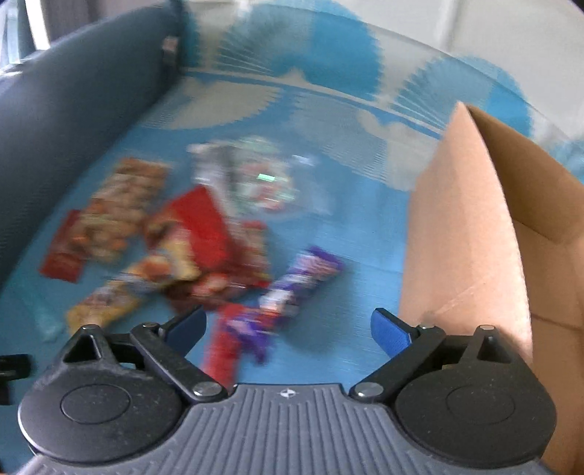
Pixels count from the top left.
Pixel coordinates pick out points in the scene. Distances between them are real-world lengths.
The vector from point (62, 288) to point (175, 432) has a length of 249 mm.
The distance from the camera to point (186, 151) is 310 mm.
Relative to the camera, point (175, 432) sits at a depth of 39 mm.
Between point (397, 373) and point (269, 61), the one closer to the camera is point (397, 373).
Measured from the camera, point (62, 288) is 190 mm away.
Point (375, 243) sits 263 mm from the camera.
The distance separating point (186, 151) and point (269, 61) is roughly 218 mm.
